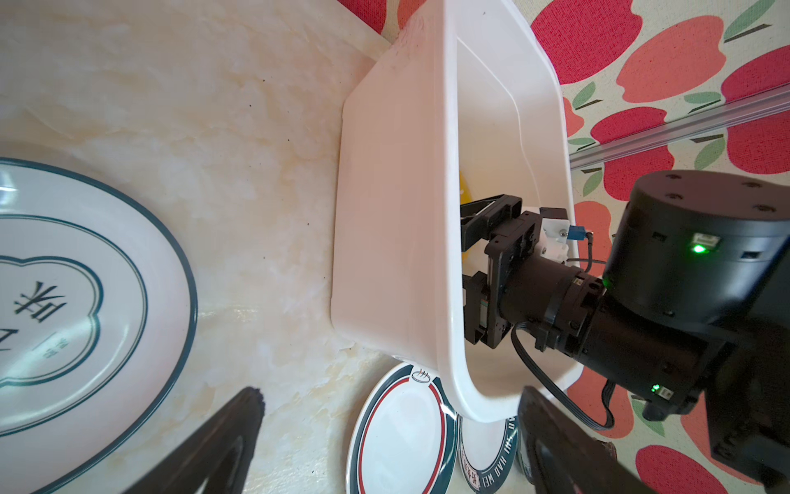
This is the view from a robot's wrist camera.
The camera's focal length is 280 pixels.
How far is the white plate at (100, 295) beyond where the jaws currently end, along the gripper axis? ~3.7 inches
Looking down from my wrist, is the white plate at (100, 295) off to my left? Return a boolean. true
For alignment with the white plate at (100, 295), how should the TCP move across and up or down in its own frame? 7.6 inches to the left and 1.1 inches down
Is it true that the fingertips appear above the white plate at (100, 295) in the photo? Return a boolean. false
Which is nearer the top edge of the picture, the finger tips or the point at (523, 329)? the point at (523, 329)
